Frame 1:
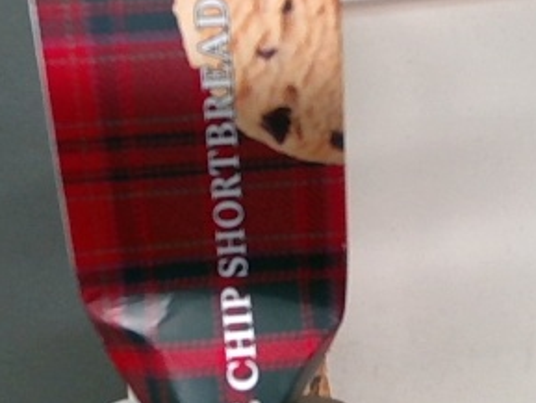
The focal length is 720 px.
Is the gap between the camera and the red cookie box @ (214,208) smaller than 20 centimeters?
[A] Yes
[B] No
[A]
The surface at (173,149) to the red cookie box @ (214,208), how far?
1.1 centimeters
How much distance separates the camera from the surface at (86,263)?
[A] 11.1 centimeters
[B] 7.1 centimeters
[A]
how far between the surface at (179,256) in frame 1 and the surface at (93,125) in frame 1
2.3 centimeters
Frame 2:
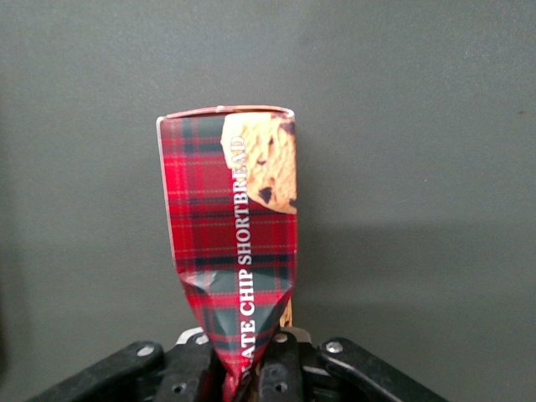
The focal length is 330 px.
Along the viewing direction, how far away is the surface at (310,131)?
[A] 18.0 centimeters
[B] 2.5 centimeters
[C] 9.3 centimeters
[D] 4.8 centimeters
[A]
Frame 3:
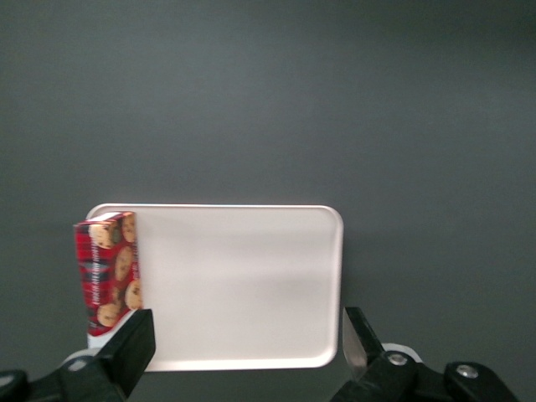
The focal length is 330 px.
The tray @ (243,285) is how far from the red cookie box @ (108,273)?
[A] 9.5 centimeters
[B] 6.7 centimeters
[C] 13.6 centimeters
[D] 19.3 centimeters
[D]
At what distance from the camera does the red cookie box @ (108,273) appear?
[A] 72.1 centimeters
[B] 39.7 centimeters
[B]
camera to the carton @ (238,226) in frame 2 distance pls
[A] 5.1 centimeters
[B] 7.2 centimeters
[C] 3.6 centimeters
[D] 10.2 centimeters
[D]
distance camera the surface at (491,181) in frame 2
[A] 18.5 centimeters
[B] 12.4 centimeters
[A]
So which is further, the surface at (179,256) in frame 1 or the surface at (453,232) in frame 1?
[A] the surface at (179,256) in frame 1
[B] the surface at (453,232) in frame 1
[B]
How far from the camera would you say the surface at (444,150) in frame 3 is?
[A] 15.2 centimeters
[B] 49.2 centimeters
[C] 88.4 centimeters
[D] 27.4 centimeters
[B]
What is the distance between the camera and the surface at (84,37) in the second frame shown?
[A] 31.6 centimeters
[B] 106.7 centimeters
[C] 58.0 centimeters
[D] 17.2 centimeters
[D]
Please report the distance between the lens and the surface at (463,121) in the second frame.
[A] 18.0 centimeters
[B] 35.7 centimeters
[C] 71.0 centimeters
[A]
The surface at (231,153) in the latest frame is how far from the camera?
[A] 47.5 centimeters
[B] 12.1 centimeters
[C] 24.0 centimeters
[A]
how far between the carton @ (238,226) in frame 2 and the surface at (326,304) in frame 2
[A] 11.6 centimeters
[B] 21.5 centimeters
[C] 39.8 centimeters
[A]
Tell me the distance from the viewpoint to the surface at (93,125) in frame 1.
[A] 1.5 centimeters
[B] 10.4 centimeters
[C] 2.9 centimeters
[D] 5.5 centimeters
[B]
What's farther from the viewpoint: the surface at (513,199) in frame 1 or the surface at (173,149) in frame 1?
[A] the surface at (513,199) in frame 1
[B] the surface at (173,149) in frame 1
[A]
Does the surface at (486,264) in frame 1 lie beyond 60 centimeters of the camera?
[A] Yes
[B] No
[B]
